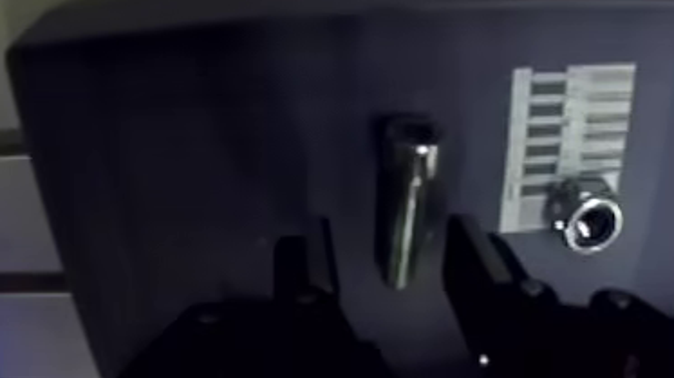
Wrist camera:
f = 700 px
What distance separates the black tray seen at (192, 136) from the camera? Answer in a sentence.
It's about 17.4 cm away.
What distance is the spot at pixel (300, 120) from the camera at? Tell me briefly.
Somewhere near 17.4 cm.
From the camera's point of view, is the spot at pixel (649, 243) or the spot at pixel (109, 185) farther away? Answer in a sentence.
It would be the spot at pixel (649, 243).
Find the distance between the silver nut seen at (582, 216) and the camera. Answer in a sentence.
I'd estimate 18.9 cm.
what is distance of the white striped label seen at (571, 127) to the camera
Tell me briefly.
Roughly 18.0 cm from the viewpoint.
